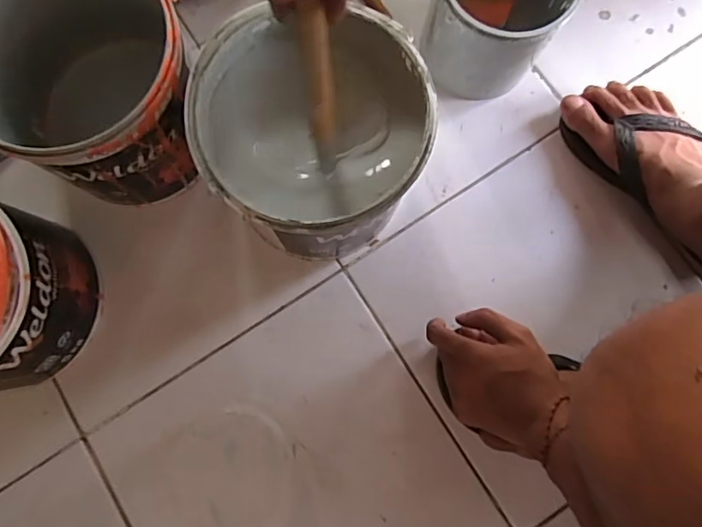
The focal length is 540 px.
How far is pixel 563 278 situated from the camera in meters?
0.551

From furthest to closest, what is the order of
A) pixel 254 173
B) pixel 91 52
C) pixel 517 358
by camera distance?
pixel 91 52
pixel 517 358
pixel 254 173

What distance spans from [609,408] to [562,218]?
0.421 meters

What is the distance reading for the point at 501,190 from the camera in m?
0.563

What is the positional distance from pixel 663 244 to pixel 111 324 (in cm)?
56.5

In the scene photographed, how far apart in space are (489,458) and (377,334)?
15.4 cm

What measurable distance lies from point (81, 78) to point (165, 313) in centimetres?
26.1

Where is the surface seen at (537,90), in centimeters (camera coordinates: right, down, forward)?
(20.5, -19.1, 58.3)

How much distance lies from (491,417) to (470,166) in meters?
0.250

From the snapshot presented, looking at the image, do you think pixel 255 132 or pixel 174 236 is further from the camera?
pixel 174 236

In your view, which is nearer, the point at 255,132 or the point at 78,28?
the point at 255,132

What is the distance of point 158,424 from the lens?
522mm

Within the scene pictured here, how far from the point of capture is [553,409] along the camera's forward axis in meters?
0.456

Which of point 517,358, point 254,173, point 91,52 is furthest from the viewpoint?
point 91,52

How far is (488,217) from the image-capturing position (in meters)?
0.560

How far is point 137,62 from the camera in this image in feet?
1.826

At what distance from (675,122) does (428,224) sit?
25.7cm

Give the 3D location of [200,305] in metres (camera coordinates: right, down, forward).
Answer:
(-0.154, 0.041, 0.548)

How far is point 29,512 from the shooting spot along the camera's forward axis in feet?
1.692

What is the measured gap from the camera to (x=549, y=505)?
0.532 metres

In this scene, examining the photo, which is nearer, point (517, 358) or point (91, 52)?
point (517, 358)

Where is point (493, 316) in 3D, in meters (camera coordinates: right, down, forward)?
(0.126, 0.046, 0.491)

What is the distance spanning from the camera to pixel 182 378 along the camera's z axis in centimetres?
53.4
